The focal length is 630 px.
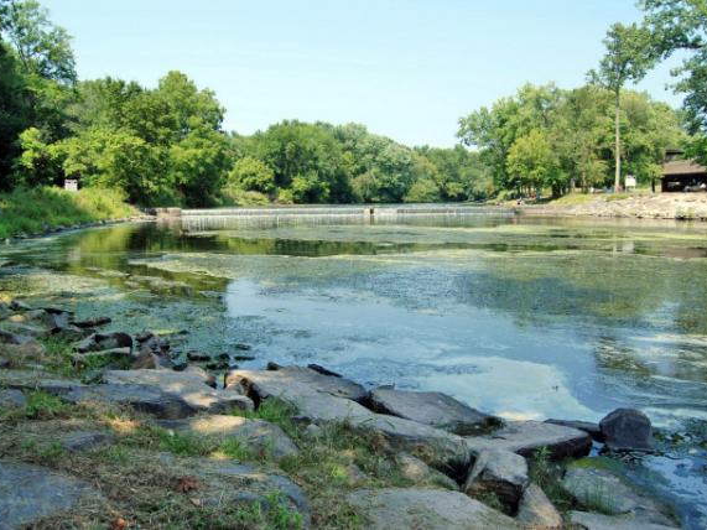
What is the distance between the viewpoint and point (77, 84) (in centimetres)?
6741

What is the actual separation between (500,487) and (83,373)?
4.79 meters

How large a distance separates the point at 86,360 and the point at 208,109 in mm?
67232

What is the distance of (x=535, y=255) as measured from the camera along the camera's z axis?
22.7 m

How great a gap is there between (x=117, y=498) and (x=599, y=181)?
73.0 m

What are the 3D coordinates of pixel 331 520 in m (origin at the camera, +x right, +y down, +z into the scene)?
(-0.13, 1.52, 3.74)

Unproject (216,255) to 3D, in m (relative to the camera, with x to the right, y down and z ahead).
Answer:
(-5.08, -0.34, 23.15)

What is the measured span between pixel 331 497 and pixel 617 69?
6705 cm

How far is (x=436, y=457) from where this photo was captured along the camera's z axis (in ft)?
17.5

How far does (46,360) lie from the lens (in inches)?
289

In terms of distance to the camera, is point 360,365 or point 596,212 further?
point 596,212

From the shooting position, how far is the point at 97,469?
3.82 metres

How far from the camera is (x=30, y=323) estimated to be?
998cm

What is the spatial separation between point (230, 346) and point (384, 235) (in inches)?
931

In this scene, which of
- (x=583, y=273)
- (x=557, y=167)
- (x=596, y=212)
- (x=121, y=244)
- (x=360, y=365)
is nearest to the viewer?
(x=360, y=365)

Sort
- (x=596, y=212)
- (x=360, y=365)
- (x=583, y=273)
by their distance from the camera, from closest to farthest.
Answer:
1. (x=360, y=365)
2. (x=583, y=273)
3. (x=596, y=212)

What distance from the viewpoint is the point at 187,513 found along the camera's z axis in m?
3.41

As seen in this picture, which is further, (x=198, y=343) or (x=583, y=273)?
(x=583, y=273)

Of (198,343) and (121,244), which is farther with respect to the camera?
(121,244)

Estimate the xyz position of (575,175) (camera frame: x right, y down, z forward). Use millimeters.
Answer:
(25302, -10247, 71589)

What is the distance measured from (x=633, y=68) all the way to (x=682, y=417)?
6178 cm

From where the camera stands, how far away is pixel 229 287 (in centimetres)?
1563

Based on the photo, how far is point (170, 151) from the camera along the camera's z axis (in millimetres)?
60451
